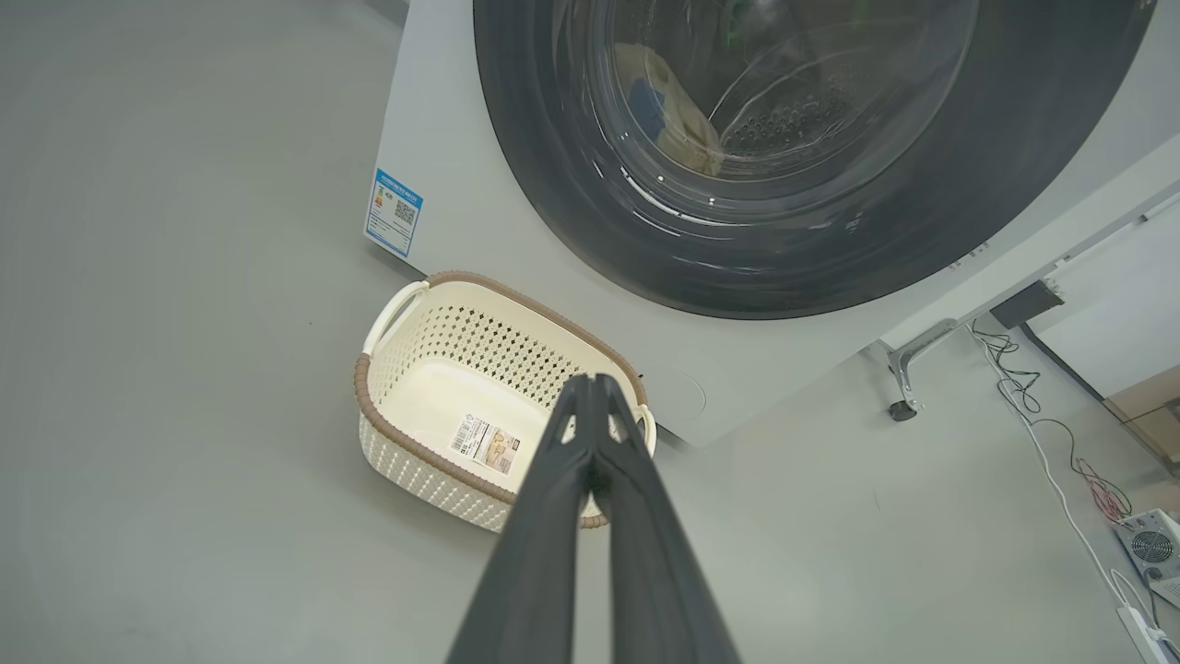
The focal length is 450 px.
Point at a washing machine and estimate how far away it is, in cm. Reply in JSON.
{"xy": [808, 150], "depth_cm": 44.1}
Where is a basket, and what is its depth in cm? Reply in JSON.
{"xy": [468, 361], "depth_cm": 59.6}
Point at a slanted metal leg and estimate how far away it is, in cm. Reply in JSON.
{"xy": [903, 356], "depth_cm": 120.2}
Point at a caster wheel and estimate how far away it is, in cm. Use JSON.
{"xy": [903, 413], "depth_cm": 112.5}
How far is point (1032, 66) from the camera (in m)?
0.298
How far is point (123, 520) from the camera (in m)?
0.359
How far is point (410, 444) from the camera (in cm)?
37.6
